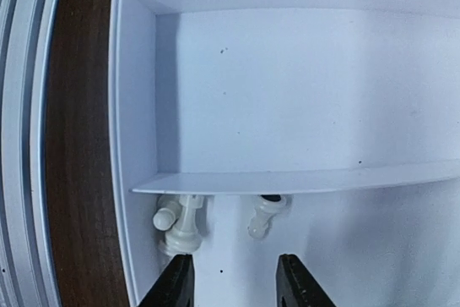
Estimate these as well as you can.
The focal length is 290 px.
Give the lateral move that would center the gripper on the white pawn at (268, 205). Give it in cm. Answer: Right by 1.6 centimetres
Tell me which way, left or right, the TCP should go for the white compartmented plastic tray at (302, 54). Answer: Right
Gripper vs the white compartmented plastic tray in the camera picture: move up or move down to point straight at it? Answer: Up
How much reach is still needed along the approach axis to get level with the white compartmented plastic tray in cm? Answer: 6.6 centimetres
